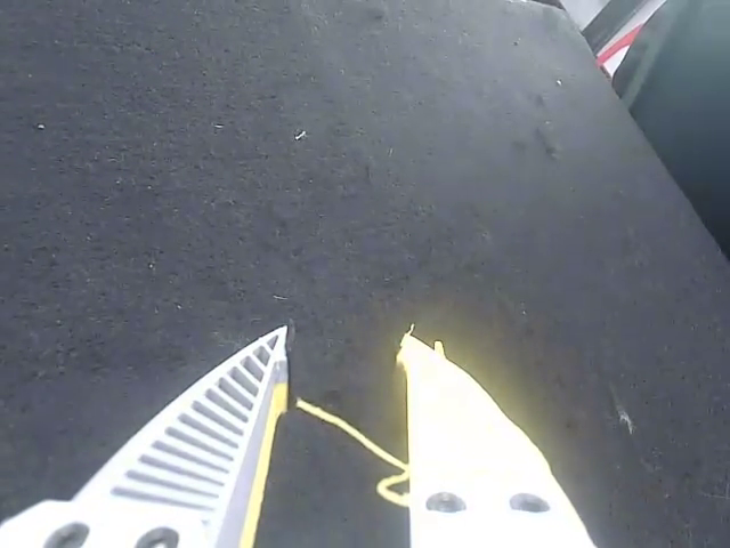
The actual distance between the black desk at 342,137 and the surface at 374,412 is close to 15 centimeters.
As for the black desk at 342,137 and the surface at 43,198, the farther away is the black desk at 342,137.
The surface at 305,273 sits 23 centimeters from the camera.
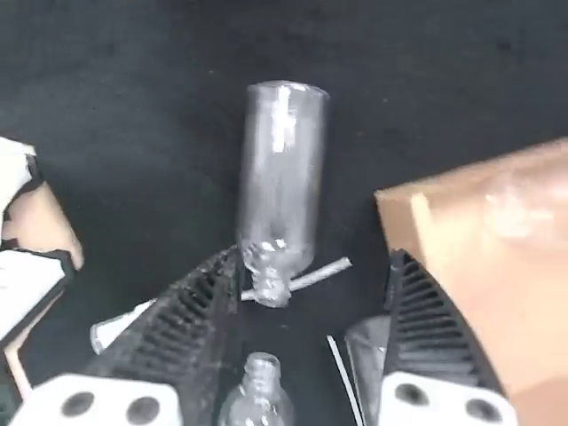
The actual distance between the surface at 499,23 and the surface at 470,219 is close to 12 centimeters.
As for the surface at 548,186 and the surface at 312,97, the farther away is the surface at 548,186.
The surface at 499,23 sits 23 centimeters from the camera.
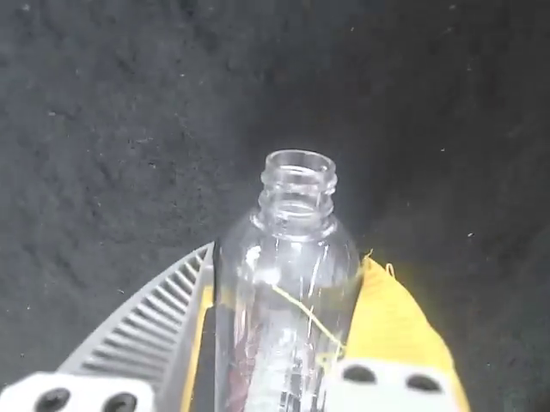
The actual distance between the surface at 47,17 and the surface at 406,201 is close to 15 centimeters.
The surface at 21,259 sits 17 centimeters from the camera.
